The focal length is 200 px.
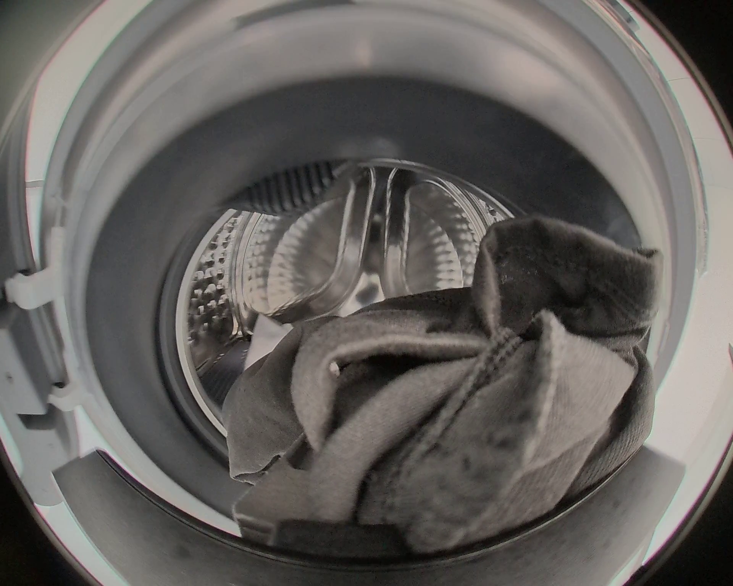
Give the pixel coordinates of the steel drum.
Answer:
(321, 252)

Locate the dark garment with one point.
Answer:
(458,396)

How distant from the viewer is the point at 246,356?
277 mm

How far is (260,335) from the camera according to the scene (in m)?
0.29

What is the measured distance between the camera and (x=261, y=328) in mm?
305
